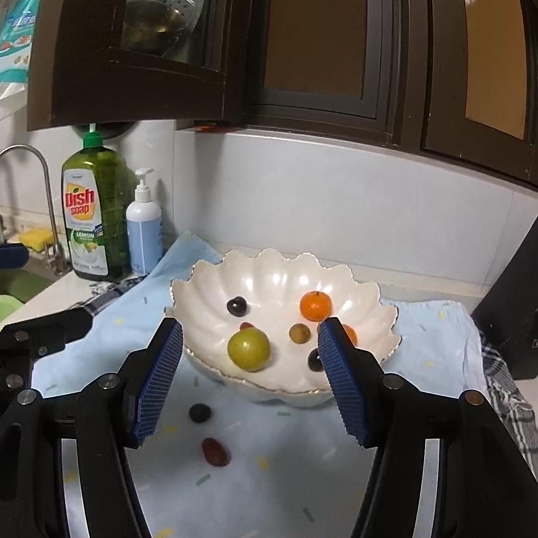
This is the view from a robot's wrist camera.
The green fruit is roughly 5 cm across.
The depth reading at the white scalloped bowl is 39 cm.
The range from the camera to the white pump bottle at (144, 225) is 45 cm.
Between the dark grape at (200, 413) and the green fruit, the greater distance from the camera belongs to the green fruit.
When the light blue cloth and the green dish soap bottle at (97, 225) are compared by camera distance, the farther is the green dish soap bottle.
